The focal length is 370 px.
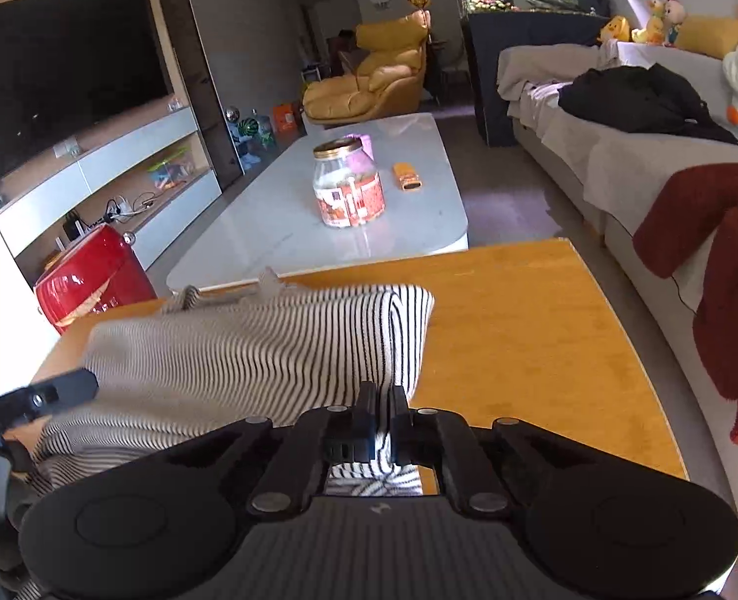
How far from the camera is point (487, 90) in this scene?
1862 mm

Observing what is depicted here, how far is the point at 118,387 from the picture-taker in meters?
0.19

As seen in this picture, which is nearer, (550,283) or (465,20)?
(550,283)

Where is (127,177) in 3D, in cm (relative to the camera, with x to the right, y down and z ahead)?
(-158.2, -80.7, 193.2)

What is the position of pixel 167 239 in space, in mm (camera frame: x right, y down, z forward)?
(-1231, -371, 1988)

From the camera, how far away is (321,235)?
25.23 inches

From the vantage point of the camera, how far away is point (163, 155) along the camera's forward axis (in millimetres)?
2161

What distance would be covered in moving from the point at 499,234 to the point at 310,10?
5895mm

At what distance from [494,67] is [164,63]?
2219 mm

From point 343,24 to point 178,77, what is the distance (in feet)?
13.47

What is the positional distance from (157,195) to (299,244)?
2.09 metres

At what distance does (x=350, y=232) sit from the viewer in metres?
0.62

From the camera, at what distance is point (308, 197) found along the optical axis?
82.2cm

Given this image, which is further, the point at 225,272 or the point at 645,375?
the point at 225,272

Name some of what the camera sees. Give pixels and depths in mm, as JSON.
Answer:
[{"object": "red appliance", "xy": [90, 279], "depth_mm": 557}]

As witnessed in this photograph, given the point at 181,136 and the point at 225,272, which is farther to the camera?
the point at 181,136

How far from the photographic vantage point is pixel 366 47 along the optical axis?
2.28 m

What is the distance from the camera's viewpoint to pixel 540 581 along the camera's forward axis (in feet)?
0.13
